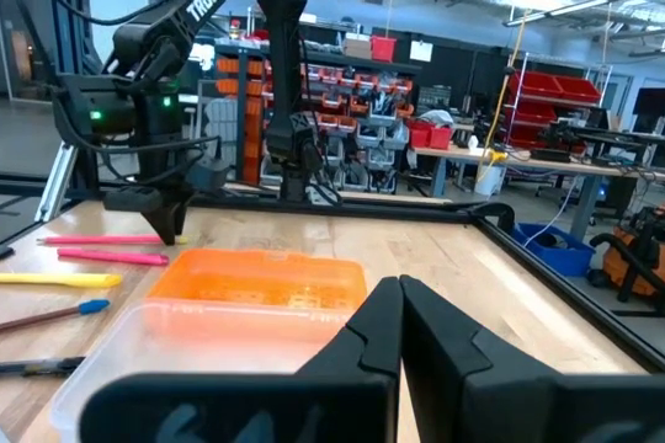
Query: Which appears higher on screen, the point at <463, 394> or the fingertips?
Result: the fingertips
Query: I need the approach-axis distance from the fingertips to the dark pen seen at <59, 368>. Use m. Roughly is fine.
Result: approximately 0.16 metres
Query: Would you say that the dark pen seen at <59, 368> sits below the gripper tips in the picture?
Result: yes
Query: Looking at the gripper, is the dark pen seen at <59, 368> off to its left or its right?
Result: left
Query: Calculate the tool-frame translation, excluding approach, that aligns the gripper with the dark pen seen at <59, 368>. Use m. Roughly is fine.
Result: left 0.25 metres, down 0.16 metres
